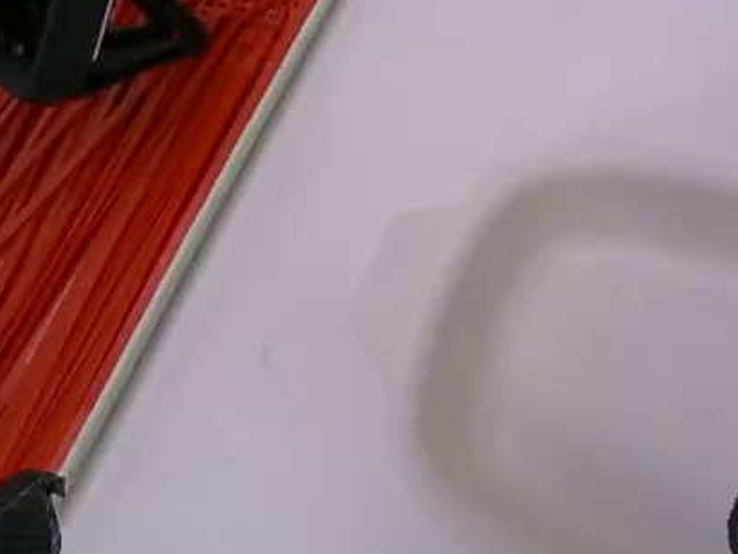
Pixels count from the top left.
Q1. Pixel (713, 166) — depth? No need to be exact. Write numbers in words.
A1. Twenty-seven centimetres.

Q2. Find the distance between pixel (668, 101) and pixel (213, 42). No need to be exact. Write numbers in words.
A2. Twenty-one centimetres.

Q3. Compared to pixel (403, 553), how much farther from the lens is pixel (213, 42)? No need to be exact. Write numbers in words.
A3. Nine centimetres.

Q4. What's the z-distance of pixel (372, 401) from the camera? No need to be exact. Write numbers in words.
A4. Twenty-eight centimetres.

